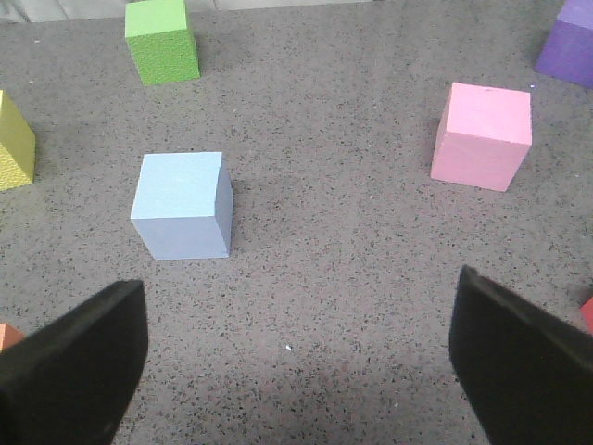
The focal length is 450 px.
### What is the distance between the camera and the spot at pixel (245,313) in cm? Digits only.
34

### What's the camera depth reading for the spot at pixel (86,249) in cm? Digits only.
38

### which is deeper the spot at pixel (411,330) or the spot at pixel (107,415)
spot at pixel (411,330)

